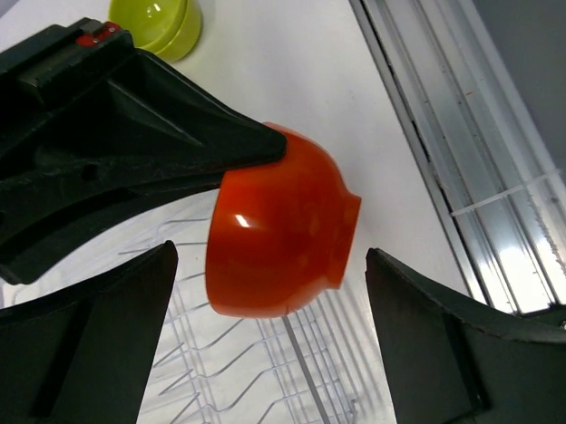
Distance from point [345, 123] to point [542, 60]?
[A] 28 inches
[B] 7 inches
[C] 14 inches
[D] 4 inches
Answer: B
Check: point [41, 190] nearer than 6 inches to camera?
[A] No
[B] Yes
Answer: B
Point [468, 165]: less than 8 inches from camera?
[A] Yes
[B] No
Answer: B
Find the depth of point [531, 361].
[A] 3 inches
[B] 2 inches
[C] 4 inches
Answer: B
